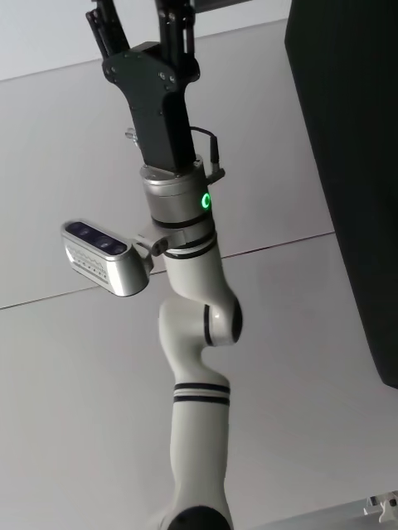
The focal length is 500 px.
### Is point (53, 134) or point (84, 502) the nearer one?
Point (84, 502)

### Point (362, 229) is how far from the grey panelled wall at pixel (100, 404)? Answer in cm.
43.4 cm

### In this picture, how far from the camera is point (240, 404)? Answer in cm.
70.5 cm

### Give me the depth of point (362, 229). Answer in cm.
65.3 cm

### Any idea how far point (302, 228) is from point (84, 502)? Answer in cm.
49.4 cm

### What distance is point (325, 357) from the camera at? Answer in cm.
71.4 cm

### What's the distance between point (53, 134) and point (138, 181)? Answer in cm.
16.4 cm

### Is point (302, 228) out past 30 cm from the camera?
Yes

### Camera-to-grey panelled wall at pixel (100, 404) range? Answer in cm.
71.9 cm

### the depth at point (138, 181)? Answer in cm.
79.7 cm

